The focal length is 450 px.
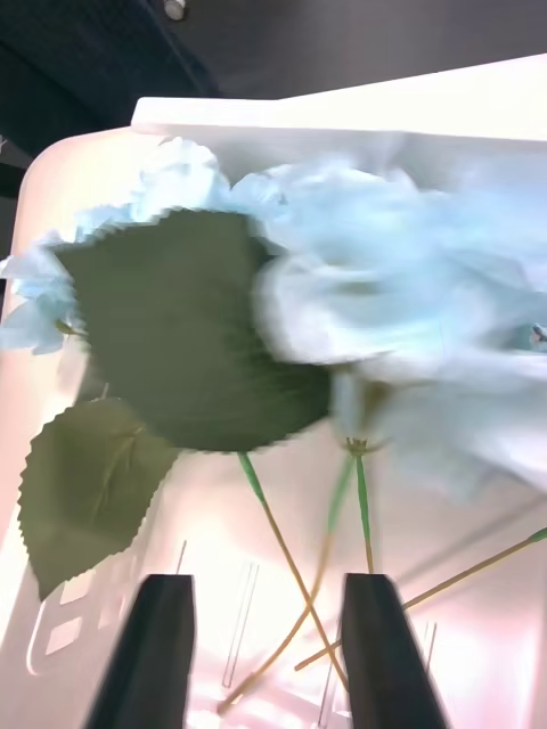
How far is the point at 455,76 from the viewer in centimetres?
32.4

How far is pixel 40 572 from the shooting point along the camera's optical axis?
212 mm

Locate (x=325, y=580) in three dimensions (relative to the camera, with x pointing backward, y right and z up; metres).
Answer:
(-0.272, 0.033, -0.132)

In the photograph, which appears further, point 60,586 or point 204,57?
point 204,57

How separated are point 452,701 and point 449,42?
1.408 metres

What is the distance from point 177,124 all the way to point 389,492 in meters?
0.239

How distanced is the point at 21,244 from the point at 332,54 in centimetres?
118.9

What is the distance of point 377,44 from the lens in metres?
1.191

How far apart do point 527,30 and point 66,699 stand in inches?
60.05

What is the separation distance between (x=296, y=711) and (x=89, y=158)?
44.3 cm

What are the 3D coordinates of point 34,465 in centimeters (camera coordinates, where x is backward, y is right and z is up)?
(-21.8, -11.6, -4.9)

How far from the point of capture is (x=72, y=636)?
0.818ft

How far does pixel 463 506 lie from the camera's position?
0.266 meters

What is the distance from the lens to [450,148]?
7.65 inches

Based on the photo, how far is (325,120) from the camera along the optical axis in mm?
201

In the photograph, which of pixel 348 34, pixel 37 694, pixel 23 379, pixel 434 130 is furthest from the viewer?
pixel 348 34

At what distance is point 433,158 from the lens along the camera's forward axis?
0.202 meters

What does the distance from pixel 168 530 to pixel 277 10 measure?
151.6 cm

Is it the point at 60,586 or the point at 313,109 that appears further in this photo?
the point at 60,586

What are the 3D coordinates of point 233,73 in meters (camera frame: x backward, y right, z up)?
(-1.285, -0.110, 0.848)

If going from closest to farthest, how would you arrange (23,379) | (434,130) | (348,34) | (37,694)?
(434,130)
(37,694)
(23,379)
(348,34)

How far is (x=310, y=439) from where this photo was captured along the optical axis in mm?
292

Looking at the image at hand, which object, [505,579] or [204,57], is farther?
[204,57]
